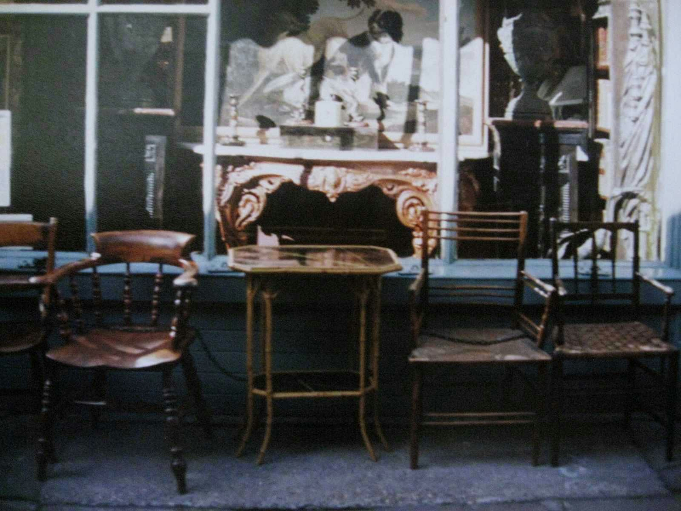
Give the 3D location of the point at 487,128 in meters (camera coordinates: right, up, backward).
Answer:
(0.82, 0.70, -4.39)

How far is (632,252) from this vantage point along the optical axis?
4242 mm

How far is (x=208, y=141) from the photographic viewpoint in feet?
13.9

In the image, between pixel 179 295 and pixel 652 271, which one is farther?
pixel 652 271

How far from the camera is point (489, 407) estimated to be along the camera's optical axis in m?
4.28

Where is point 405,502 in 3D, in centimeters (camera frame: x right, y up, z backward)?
(27, -105, -335)

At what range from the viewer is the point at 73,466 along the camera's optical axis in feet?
11.9

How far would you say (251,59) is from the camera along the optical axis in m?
4.81

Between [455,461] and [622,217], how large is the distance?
5.45 feet

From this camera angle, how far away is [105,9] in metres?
4.16

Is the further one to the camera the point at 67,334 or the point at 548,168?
the point at 548,168

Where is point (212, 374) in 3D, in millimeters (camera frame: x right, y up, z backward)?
(-684, -632, -4215)

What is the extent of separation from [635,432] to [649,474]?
52 cm

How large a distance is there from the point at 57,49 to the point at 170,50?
598mm

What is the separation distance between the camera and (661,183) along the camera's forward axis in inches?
168

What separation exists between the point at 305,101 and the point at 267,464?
235cm

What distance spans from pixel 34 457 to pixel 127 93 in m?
1.92

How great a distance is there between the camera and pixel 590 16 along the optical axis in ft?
14.1

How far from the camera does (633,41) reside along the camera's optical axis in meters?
4.29

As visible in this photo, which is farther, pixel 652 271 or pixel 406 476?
pixel 652 271

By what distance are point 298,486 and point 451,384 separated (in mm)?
1023
